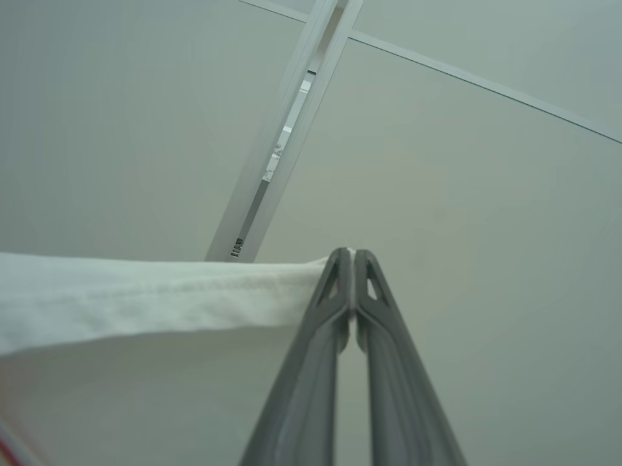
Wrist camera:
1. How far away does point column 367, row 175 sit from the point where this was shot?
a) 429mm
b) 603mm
b) 603mm
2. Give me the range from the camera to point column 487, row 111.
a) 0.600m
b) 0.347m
a) 0.600m
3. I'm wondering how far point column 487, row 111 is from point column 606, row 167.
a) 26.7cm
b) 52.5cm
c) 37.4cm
a) 26.7cm
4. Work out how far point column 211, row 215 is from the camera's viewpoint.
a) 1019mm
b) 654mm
b) 654mm
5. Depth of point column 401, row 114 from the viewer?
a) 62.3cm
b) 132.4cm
a) 62.3cm
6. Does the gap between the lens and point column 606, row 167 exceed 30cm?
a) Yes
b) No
a) Yes
